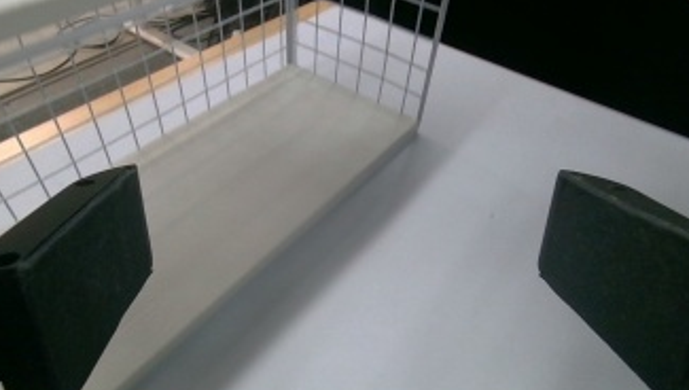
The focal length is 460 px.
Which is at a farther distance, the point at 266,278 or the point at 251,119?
the point at 251,119

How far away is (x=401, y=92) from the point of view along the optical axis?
47.6 centimetres

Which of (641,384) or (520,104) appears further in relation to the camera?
(520,104)

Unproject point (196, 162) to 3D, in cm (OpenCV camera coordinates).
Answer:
(-11.8, -2.6, 35.9)

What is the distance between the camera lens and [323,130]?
0.399 meters

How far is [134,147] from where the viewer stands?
1.243ft

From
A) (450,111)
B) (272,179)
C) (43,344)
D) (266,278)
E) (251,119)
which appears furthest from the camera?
(450,111)

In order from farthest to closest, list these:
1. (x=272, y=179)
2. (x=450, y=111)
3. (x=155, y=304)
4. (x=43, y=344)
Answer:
(x=450, y=111) > (x=272, y=179) > (x=155, y=304) > (x=43, y=344)

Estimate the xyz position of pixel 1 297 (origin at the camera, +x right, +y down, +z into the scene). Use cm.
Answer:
(-4.7, 1.4, 6.0)

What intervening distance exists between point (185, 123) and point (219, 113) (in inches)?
1.25

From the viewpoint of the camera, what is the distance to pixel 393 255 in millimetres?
326

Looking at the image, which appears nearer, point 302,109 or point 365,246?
point 365,246

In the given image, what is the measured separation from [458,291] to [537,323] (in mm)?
51

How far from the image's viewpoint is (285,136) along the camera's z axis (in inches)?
15.34

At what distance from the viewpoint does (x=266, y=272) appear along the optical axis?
30.6 centimetres

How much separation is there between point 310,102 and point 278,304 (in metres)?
0.207

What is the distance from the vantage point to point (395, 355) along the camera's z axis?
273 millimetres

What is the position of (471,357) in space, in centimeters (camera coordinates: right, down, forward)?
(7.5, 9.7, 27.8)

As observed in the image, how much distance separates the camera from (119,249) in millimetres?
86

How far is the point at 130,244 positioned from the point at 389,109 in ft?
1.180

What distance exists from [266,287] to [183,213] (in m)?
0.082

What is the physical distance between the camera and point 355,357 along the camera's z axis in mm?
270
